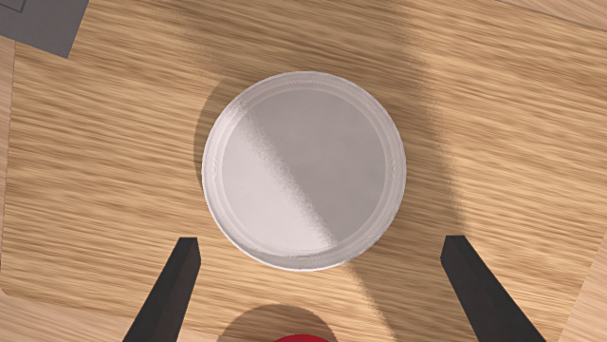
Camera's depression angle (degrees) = 78
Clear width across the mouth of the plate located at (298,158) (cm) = 18.8
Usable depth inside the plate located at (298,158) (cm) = 1.5
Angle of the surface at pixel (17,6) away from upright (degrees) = 37
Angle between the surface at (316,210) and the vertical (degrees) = 90
